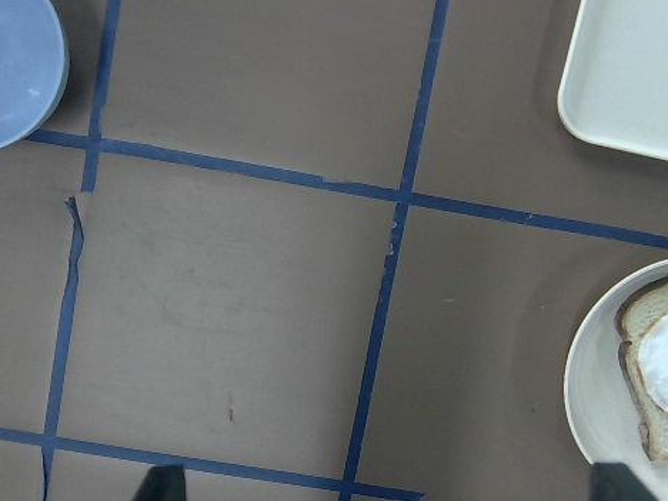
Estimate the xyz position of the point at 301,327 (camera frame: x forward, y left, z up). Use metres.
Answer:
(0.537, 0.026, -0.063)

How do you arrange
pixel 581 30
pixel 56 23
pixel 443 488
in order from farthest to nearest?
pixel 443 488, pixel 581 30, pixel 56 23

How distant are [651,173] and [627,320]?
0.384ft

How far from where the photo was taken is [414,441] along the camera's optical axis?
0.546 metres

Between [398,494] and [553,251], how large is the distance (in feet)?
0.775

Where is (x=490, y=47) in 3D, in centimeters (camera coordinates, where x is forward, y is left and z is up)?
(50.8, -12.1, 15.7)

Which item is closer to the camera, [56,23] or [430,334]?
[56,23]

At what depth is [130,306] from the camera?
1.765 ft

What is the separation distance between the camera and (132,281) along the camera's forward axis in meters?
0.536

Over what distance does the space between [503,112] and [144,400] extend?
371 mm

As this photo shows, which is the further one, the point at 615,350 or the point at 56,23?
the point at 615,350

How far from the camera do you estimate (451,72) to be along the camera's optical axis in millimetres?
511

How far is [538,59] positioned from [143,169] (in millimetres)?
321

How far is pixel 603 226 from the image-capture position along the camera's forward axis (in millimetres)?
523

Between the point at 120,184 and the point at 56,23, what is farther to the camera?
the point at 120,184

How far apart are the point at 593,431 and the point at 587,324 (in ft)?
0.300

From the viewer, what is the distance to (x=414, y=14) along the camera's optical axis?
0.506 metres

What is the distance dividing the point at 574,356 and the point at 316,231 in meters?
0.224

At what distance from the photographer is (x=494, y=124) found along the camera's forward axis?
51.5 cm

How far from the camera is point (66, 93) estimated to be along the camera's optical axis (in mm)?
521

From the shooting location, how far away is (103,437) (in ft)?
1.810

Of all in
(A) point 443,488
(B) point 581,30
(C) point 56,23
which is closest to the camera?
(C) point 56,23

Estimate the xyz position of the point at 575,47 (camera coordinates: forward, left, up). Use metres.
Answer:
(0.504, -0.185, 0.155)
